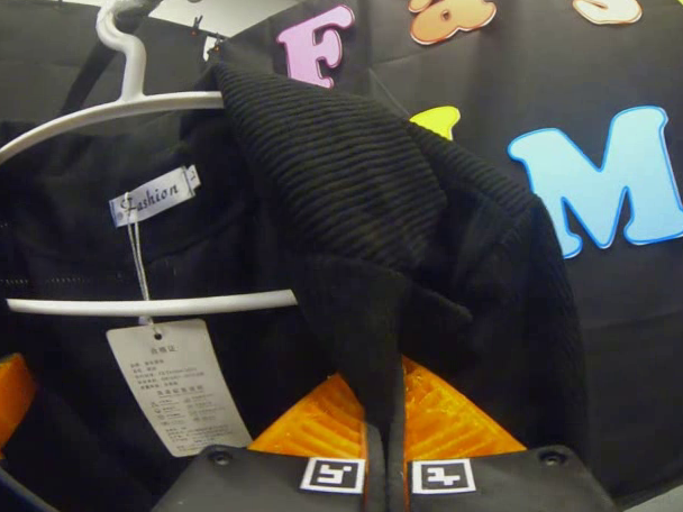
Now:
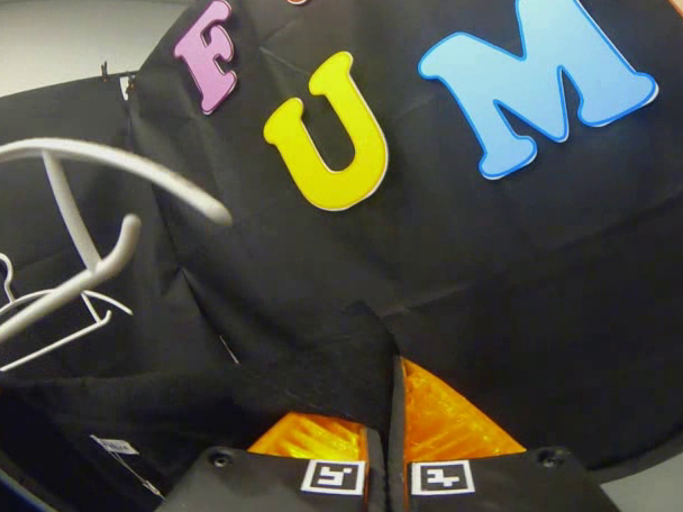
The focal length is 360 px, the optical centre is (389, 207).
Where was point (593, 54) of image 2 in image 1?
[656, 184]
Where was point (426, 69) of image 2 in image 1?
[515, 149]
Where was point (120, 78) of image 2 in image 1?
[208, 36]
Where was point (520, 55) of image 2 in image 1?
[598, 166]
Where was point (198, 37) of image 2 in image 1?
[309, 33]
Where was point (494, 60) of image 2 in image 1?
[576, 163]
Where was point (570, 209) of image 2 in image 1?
[588, 302]
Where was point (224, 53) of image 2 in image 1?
[329, 58]
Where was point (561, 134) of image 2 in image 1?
[605, 242]
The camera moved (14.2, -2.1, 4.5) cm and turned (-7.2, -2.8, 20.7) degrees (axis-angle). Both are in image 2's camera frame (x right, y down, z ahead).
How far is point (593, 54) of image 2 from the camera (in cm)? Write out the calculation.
Match in image 1: (656, 184)
Lens distortion: too large to triangulate
Estimated depth ≈ 45.5 cm
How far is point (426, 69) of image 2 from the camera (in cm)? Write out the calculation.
Match in image 1: (515, 149)
Lens distortion: too large to triangulate
Estimated depth ≈ 58.0 cm
